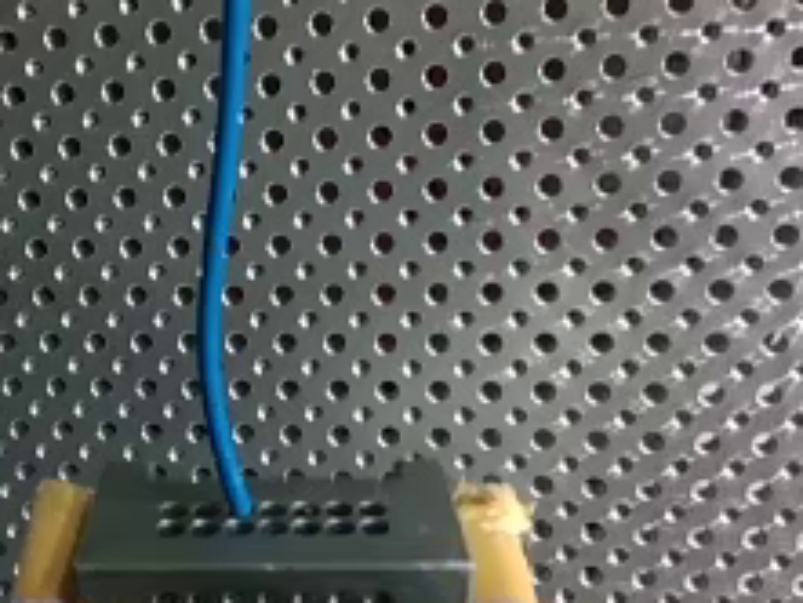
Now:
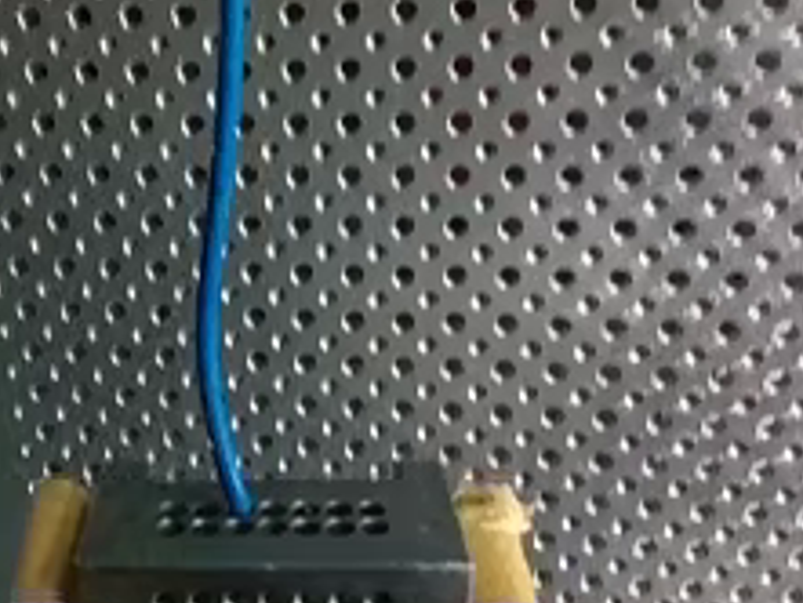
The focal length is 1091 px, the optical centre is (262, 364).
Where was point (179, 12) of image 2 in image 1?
[110, 95]
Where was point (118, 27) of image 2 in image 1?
[50, 105]
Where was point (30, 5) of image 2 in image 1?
out of view
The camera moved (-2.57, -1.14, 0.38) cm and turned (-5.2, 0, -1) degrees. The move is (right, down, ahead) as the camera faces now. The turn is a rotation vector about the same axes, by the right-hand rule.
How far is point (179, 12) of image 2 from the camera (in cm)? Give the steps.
Match in image 1: (110, 95)
Lens distortion: small
Corrected for the turn = (110, 95) rotated by (5.2, 0, 1) degrees = (112, -15)
Shift in x = 112 − 179 = -67 px
Pixels from centre = 112 − 262 = -150 px
Depth = (focal length × move right − pixels from centre × move ahead) / shift = (1091 × (-2.57) − (-150) × 0.38) / (-67) = (-2803.87 − (-57)) / (-67) = -2746.87 / (-67) = 41.0 cm
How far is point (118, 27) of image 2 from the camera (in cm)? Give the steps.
Match in image 1: (50, 105)
Lens distortion: small
Corrected for the turn = (50, 105) rotated by (5.2, 0, 1) degrees = (50, -6)
Shift in x = 50 − 118 = -68 px
Pixels from centre = 50 − 262 = -212 px
Depth = (focal length × move right − pixels from centre × move ahead) / shift = (1091 × (-2.57) − (-212) × 0.38) / (-68) = (-2803.87 − (-80.56)) / (-68) = -2723.31 / (-68) = 40.0 cm
